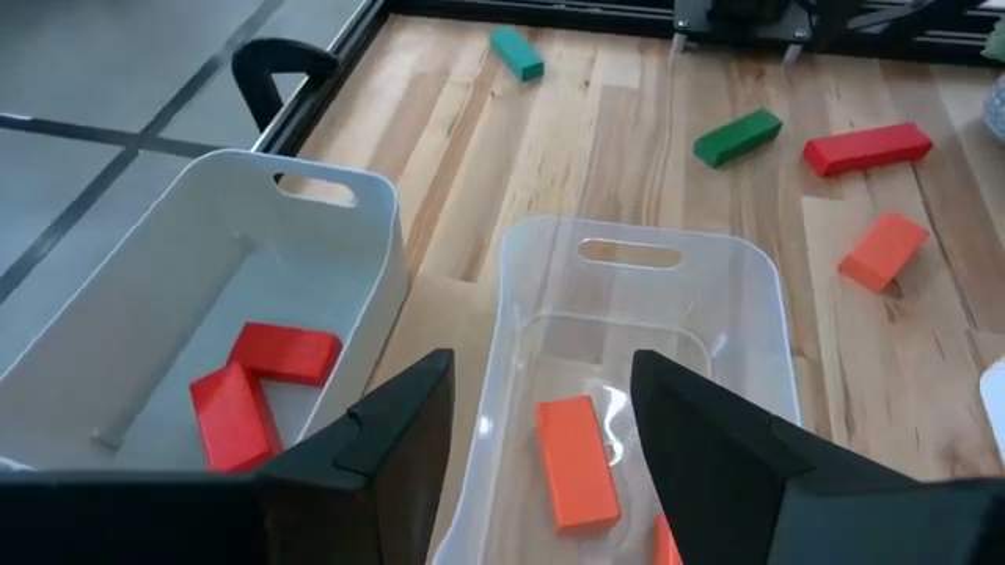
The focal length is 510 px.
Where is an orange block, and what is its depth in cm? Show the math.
Position in the image: (581, 481)
Edge pixels: (565, 399), (590, 530)
Span in the image = √((590 - 565)² + (530 - 399)²) = 133 px
Actual span ≈ 6.2 cm
Distance = focal length · actual span / span in the image = 510 · 6.2 / 133 = 23.8 cm
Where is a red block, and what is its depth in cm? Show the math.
Position in the image: (895, 143)
Edge pixels: (806, 159), (929, 139)
Span in the image = √((929 - 806)² + (159 - 139)²) = 125 px
Actual span ≈ 9.7 cm
Distance = focal length · actual span / span in the image = 510 · 9.7 / 125 = 39.6 cm
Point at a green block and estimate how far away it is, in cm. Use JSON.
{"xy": [745, 134], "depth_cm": 40.8}
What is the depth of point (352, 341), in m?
0.26
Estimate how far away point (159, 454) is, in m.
0.28
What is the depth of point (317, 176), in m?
0.31
